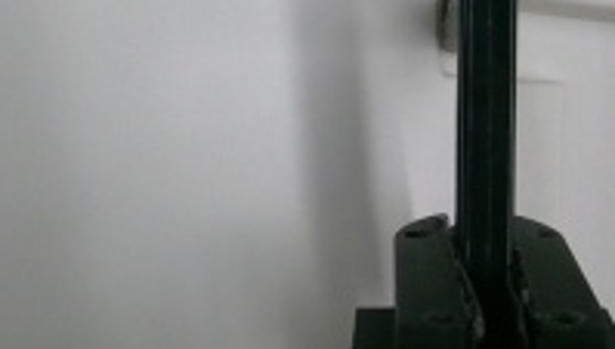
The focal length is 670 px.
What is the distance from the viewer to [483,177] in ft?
0.291

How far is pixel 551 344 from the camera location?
7.2cm

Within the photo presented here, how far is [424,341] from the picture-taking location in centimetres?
7.5

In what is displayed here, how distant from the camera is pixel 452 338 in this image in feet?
0.245

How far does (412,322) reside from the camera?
76 mm

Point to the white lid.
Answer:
(152, 177)
